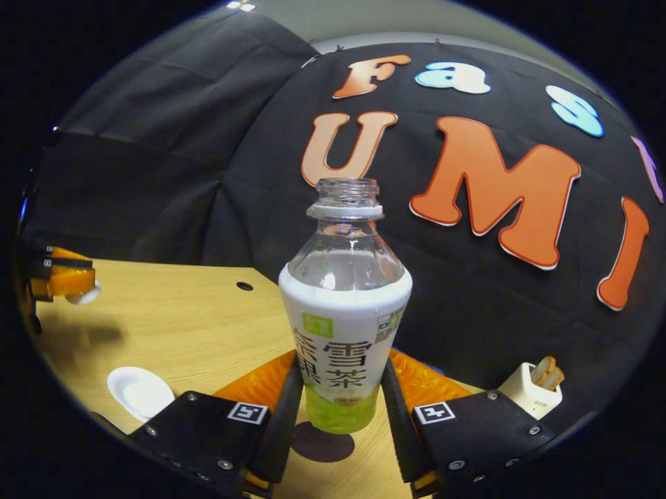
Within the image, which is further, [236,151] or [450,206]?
[236,151]

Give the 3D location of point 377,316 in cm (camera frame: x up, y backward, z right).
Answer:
(-2.6, -7.3, 1.5)

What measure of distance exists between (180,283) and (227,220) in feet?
1.279

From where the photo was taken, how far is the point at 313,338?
0.080m

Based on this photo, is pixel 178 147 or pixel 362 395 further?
pixel 178 147

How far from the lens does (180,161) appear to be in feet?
2.255

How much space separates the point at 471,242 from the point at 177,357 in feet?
1.992

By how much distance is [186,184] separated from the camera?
2.403ft

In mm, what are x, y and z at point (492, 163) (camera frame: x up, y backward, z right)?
(215, -353, 339)

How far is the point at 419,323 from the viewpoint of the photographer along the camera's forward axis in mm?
459

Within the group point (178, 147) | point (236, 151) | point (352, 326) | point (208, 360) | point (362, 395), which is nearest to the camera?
point (352, 326)

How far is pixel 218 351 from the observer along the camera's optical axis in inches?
12.95

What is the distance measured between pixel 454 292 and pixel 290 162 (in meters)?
0.661

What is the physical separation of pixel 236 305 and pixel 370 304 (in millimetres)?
530

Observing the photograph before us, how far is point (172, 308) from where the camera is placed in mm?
383

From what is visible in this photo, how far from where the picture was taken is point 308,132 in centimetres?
66.1

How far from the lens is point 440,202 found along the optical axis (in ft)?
1.406

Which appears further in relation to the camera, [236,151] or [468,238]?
[236,151]

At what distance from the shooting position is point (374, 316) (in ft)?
0.238

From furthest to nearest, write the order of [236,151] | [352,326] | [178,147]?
[236,151], [178,147], [352,326]

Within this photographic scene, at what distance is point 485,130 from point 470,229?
0.285 m

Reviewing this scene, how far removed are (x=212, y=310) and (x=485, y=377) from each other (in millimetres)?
688

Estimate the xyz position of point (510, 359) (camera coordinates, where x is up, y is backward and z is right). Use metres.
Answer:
(-0.282, -0.322, 0.402)
